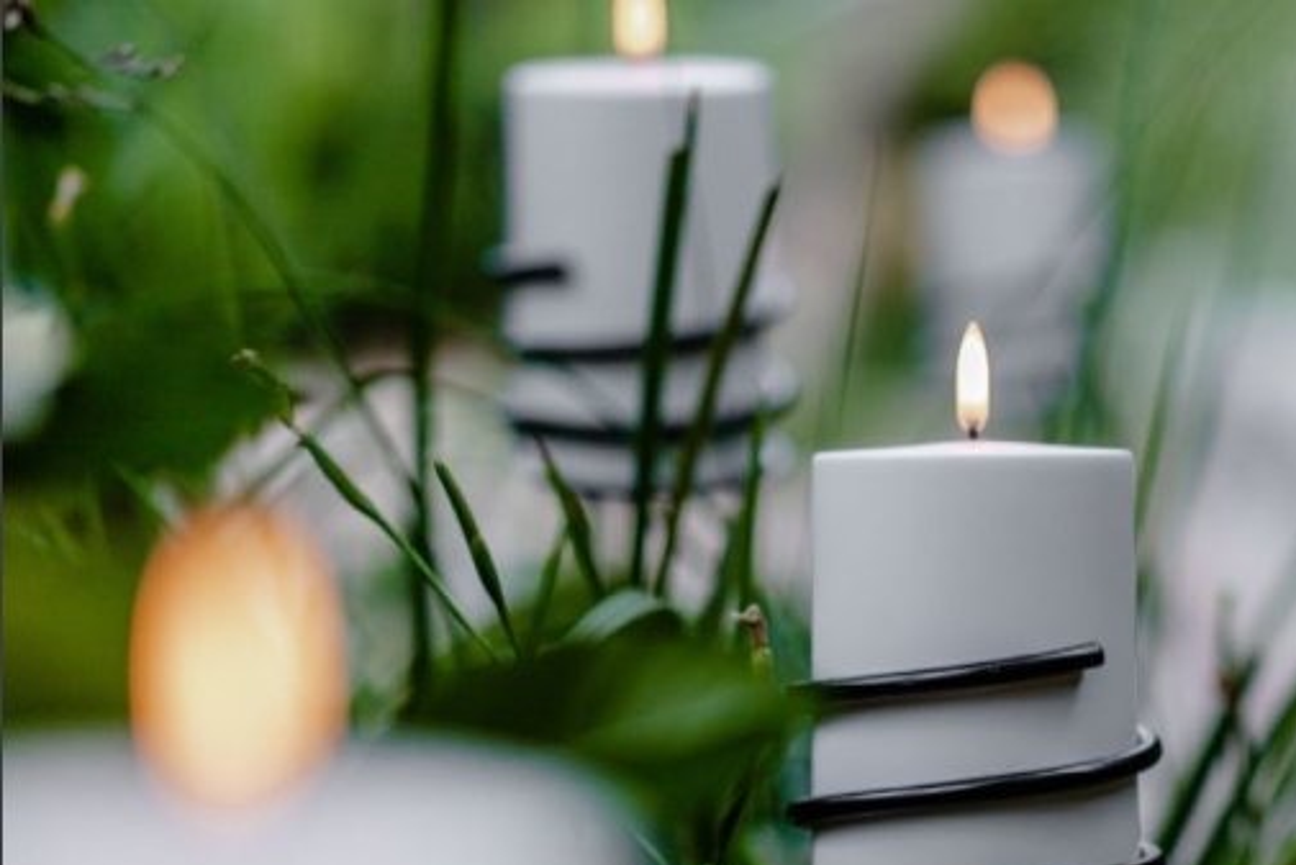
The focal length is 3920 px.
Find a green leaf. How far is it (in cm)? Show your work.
Position in the image: (658, 329)
Edges: (632, 581), (694, 98)
Apparent size = sqrt((694 - 632)**2 + (581 - 98)**2) = 487 px
Physical size ~ 12.6 cm
Depth = focal length * physical size / apparent size = 3920 * 12.6 / 487 = 101.4 cm
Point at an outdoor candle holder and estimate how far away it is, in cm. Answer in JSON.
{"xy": [973, 768], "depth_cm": 84.4}
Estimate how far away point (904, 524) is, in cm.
83.6
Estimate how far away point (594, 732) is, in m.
0.566
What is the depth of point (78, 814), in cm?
60.2
